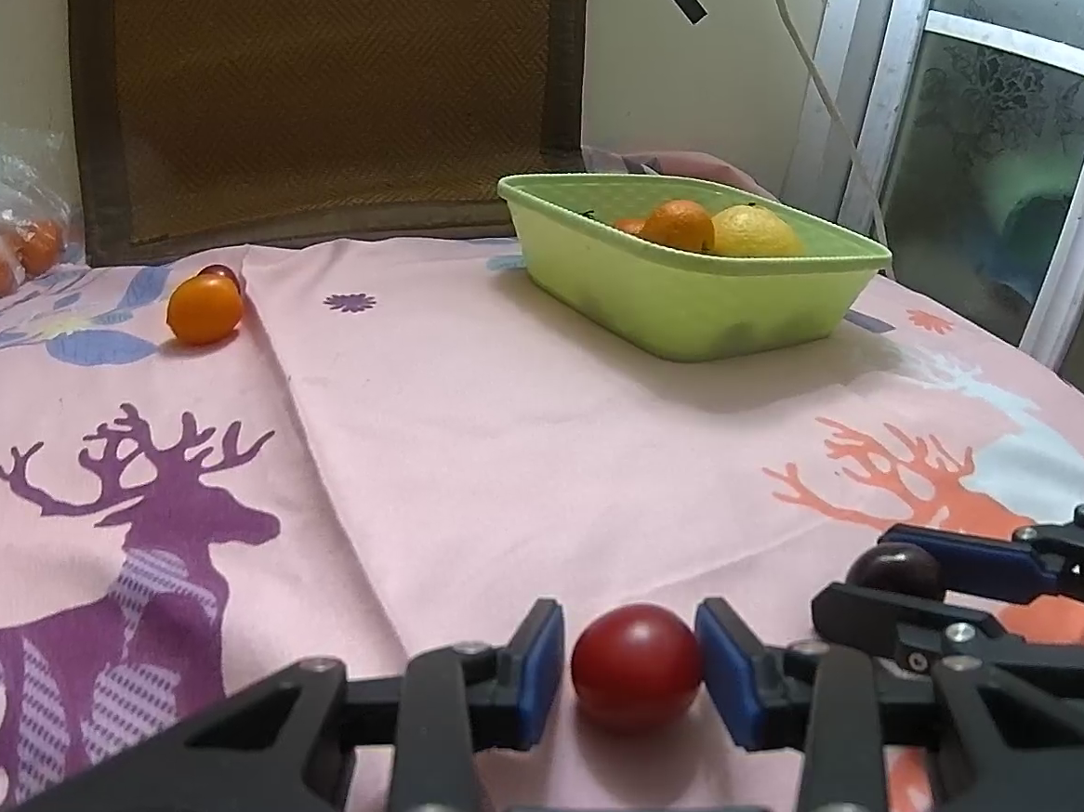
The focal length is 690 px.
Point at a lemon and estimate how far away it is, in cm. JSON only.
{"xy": [746, 230], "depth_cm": 31.4}
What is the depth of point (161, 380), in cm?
22.1
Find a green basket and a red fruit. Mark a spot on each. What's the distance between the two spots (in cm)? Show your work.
Green basket: pixel (684, 306), depth ~ 27.6 cm
Red fruit: pixel (638, 662), depth ~ 13.1 cm
Gap in the image plane ~ 10.3 cm
Depth gap = 27.6 - 13.1 = 14.5 cm
Total distance = sqrt(gap in the image plane**2 + depth gap**2) = sqrt(10.3**2 + 14.5**2) = 17.8 cm
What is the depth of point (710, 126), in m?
0.59
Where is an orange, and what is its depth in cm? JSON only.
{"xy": [204, 310], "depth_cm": 24.0}
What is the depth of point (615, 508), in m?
0.21
